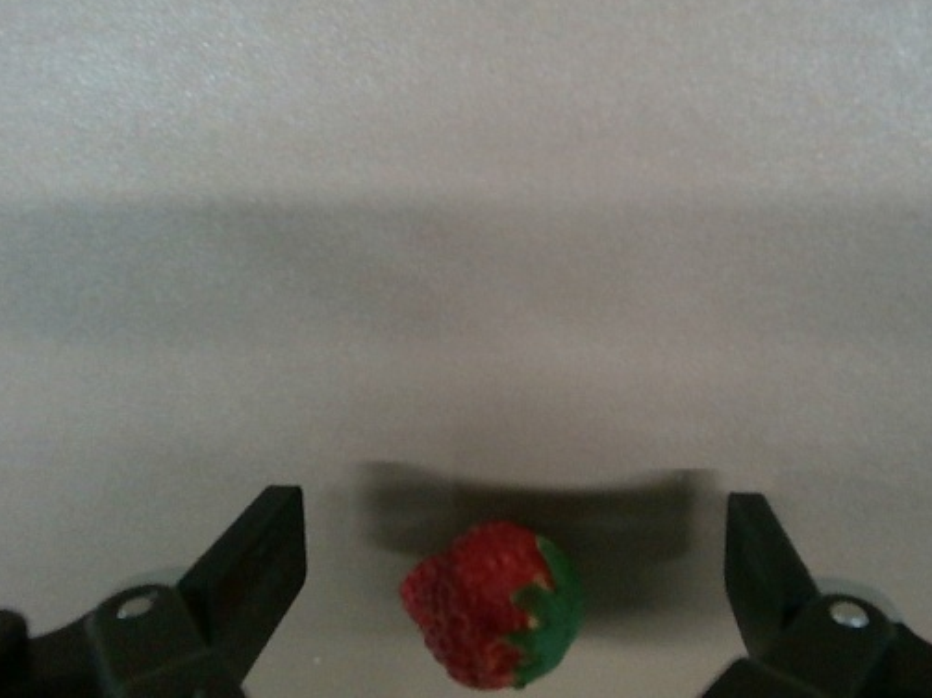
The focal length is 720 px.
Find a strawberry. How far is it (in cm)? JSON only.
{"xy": [490, 602], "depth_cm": 13.9}
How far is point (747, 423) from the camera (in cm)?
15.4
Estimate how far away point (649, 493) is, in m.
0.157
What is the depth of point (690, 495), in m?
0.157
